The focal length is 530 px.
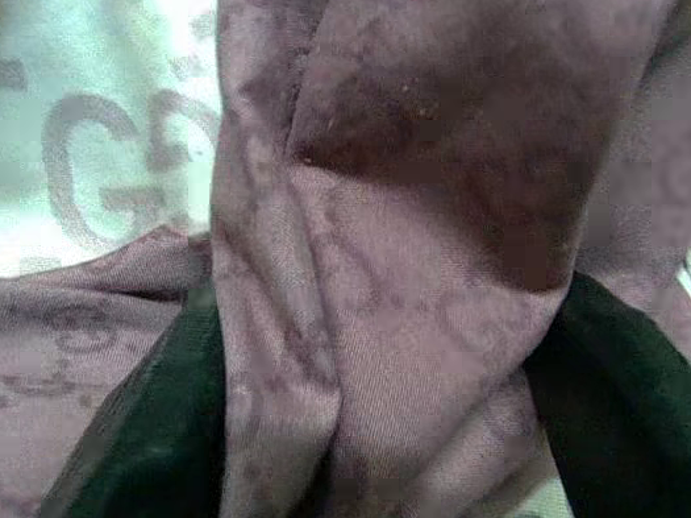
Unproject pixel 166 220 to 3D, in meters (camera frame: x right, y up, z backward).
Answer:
(-0.033, 0.007, -0.099)

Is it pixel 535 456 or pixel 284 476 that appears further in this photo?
pixel 535 456

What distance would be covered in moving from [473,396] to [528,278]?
1.9 cm

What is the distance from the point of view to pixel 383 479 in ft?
0.225

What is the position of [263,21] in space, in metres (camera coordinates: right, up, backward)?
(-0.012, 0.035, -0.081)

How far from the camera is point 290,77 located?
81 mm

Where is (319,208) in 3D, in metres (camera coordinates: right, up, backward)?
(-0.004, 0.007, -0.079)

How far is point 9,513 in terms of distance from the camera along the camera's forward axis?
72 millimetres

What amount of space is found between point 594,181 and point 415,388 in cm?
3.6

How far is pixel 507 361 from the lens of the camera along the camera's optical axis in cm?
7.6

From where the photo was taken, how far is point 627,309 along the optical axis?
76mm

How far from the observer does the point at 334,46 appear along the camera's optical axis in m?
0.076

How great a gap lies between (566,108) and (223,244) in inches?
1.90

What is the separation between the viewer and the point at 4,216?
0.301ft

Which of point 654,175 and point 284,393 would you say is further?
point 654,175

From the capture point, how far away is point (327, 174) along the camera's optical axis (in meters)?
0.080

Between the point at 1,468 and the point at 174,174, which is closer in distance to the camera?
the point at 1,468

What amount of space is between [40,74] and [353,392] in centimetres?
7.9

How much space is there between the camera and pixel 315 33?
0.261ft

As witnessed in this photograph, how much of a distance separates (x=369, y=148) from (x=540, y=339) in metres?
0.037

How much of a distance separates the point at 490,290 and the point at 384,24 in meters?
0.039
